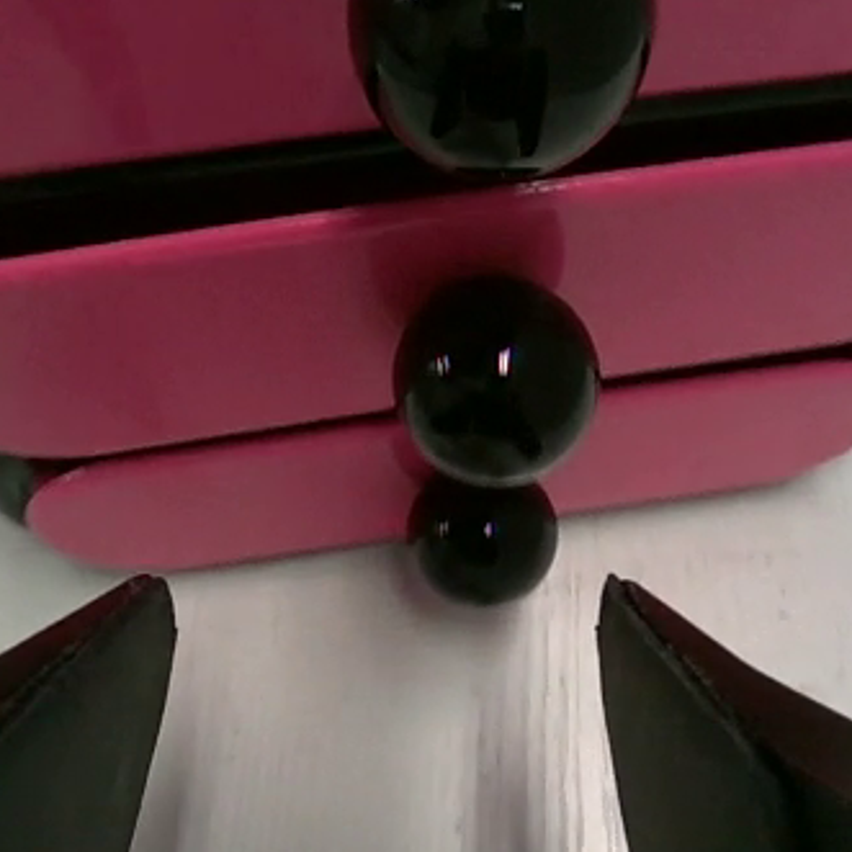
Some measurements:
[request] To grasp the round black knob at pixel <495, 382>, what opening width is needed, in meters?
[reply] 0.028 m
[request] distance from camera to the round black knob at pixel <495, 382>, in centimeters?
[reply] 13.7 cm
